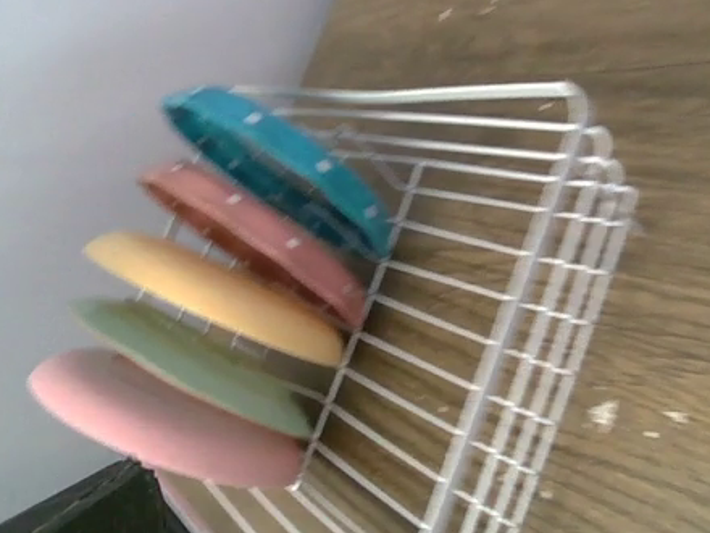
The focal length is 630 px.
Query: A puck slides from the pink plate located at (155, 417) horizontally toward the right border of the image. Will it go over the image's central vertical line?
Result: yes
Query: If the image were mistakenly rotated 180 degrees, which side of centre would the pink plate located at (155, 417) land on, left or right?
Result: right
